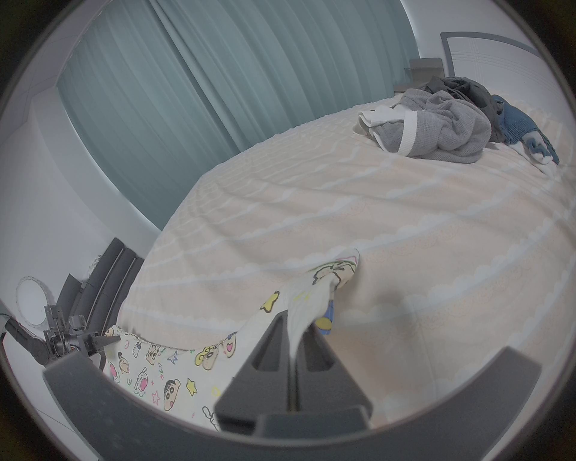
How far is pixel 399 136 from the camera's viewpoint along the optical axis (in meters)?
0.22

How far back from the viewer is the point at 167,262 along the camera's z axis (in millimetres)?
351

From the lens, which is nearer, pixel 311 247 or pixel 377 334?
pixel 377 334

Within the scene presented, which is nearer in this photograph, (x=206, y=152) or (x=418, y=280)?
(x=418, y=280)

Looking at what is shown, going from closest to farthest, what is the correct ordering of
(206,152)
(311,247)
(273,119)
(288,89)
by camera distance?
(311,247) < (288,89) < (273,119) < (206,152)

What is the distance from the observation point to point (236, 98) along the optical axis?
885 millimetres

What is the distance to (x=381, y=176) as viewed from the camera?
0.713 feet

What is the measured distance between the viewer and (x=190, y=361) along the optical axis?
12.7cm

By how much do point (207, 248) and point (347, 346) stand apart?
29.5cm

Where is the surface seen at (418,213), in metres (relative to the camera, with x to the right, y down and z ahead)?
(0.158, -0.020, 0.152)

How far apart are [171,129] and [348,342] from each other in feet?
5.49

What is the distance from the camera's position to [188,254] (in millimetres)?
322

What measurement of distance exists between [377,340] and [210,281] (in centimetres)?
23.8

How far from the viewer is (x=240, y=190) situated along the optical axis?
1.407ft

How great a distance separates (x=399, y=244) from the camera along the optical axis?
0.14 meters

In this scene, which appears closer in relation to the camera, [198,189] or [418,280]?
[418,280]

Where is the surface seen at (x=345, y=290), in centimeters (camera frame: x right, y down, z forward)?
(5.7, 5.9, 14.2)

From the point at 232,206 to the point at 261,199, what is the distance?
0.09m

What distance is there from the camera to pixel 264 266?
0.20 meters

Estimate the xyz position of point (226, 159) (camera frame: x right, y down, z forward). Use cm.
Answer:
(-53.7, -61.7, 122.5)

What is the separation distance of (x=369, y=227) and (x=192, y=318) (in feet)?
0.92

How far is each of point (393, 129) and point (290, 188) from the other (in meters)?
0.25

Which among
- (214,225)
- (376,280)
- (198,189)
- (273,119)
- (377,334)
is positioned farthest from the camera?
(273,119)
